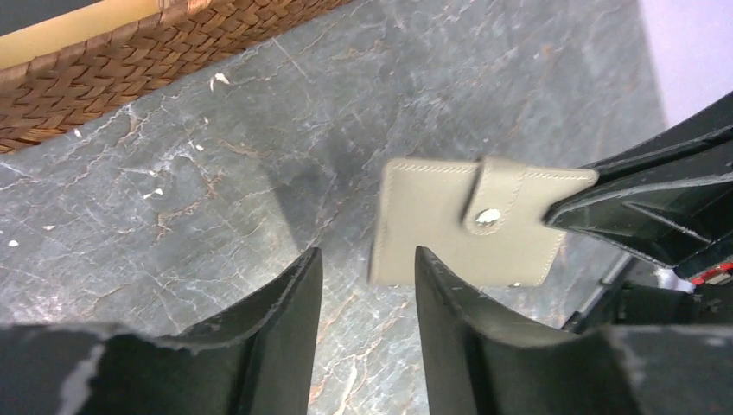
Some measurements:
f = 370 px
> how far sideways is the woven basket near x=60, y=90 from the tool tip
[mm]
108 mm to the left.
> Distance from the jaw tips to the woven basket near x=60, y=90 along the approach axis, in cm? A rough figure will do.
4 cm.
